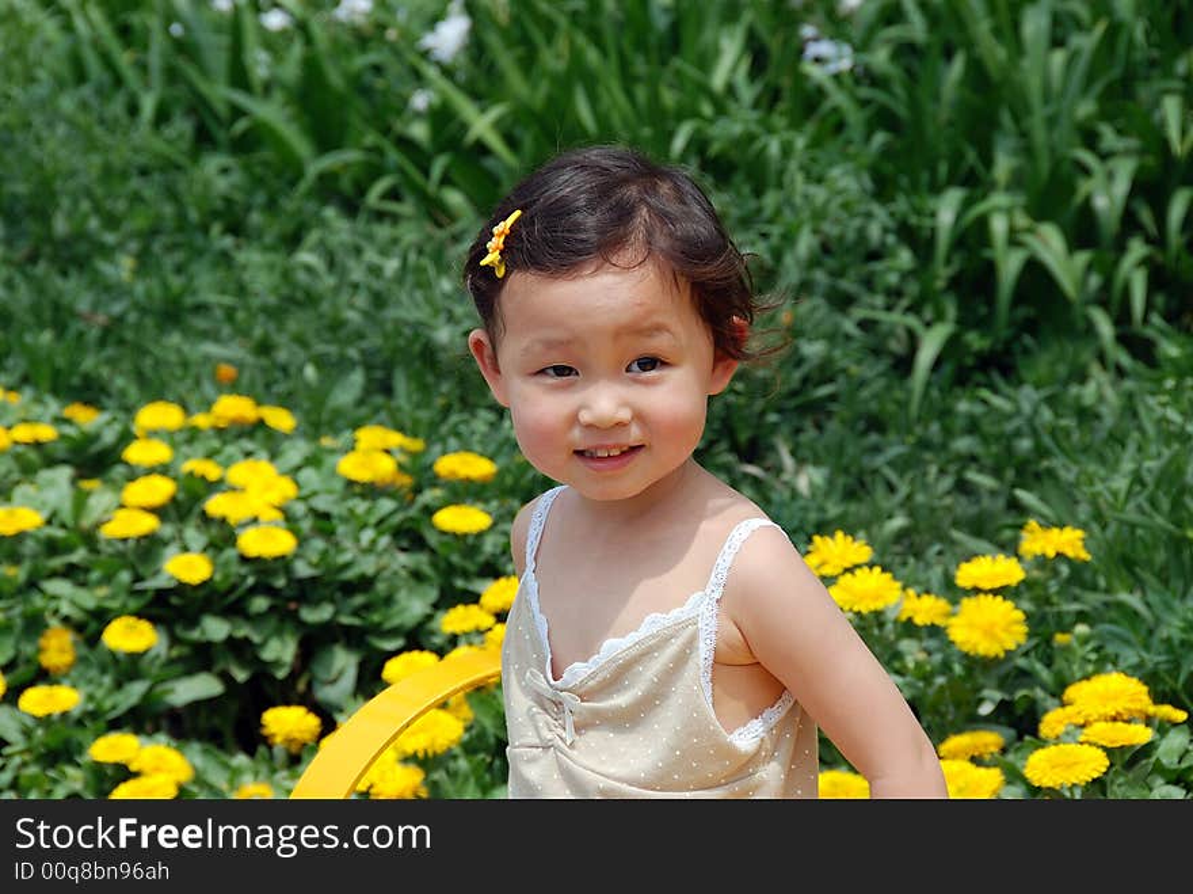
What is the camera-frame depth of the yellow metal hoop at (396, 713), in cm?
184.0
